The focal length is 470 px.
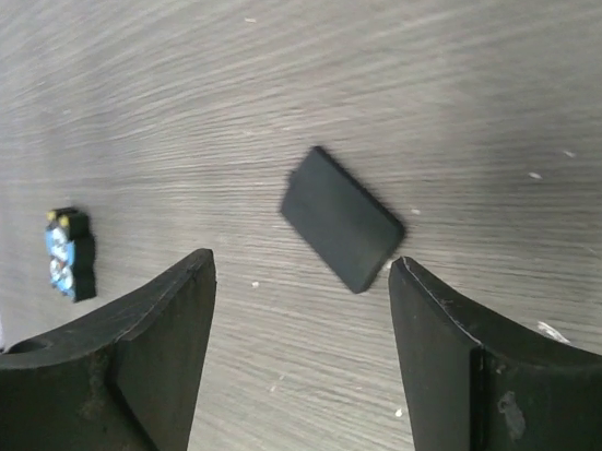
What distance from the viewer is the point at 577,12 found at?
0.433ft

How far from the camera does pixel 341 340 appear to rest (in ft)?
0.700

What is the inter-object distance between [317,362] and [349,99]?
0.122m

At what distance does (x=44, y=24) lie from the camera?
388 mm

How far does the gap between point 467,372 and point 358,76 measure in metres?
0.137

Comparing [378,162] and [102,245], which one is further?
[102,245]

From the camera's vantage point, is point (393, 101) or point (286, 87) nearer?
point (393, 101)

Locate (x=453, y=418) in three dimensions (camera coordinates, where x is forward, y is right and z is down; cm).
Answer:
(8.6, 2.8, 3.5)

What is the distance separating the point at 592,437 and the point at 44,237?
0.493m

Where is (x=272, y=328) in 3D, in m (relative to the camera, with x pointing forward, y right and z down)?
(0.244, -0.014, 0.053)

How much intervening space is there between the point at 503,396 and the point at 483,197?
4.17 inches

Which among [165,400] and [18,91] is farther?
[18,91]

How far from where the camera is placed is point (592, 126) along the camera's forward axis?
13.4 centimetres

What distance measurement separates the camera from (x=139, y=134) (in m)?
0.308

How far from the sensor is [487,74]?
152mm

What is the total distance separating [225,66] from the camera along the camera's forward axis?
24.0cm

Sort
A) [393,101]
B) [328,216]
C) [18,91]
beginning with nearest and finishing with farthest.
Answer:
[393,101], [328,216], [18,91]

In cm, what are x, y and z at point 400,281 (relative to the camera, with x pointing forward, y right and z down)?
(13.3, 2.8, 1.6)

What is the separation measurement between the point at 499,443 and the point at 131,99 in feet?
0.988

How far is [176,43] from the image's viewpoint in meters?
0.266

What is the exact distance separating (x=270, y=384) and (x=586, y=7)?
21.5 cm

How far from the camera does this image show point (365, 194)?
19.0 cm

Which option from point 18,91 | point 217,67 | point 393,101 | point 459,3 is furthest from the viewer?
point 18,91
